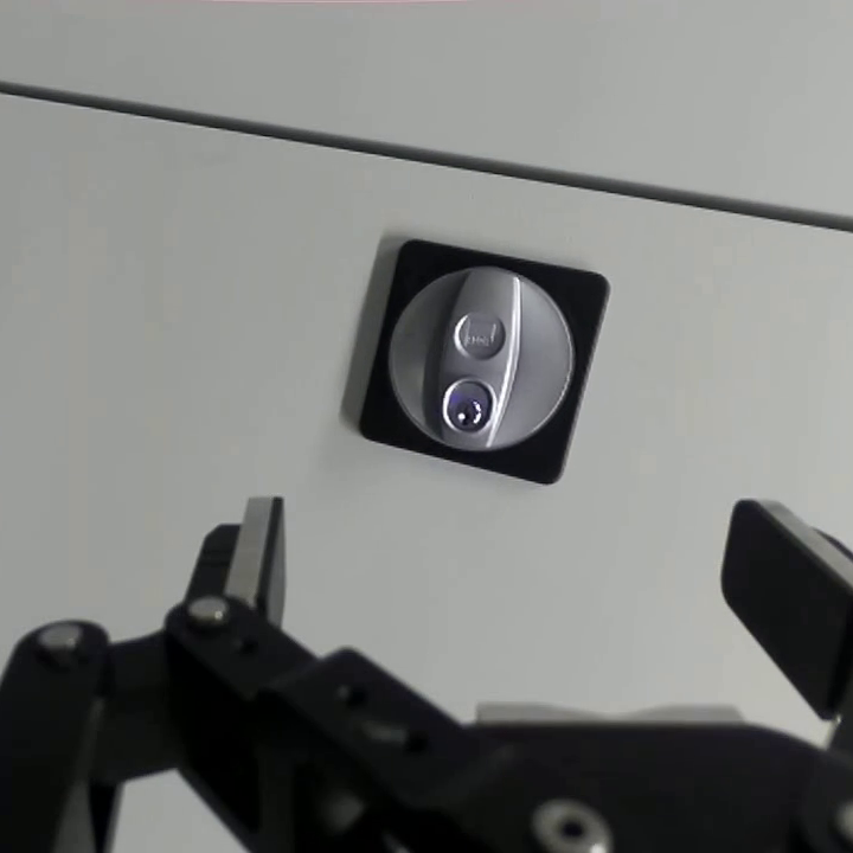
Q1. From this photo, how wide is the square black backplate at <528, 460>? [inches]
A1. Looks like 3.4 inches.

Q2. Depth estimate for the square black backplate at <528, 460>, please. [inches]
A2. The camera is 13.0 inches from the square black backplate at <528, 460>.

